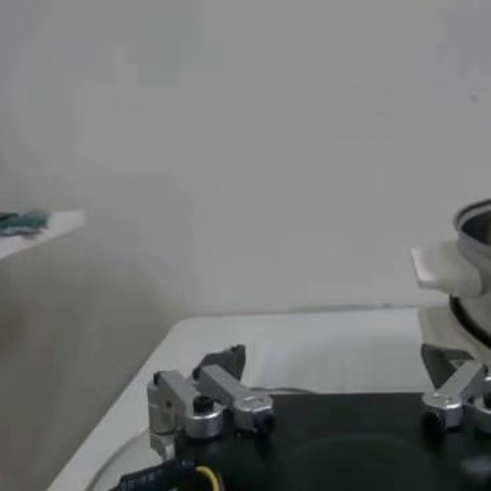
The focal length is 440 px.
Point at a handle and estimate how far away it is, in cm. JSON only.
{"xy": [446, 274], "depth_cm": 32.7}
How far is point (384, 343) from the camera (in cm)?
62.1
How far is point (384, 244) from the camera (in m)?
0.709
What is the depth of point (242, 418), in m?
0.161
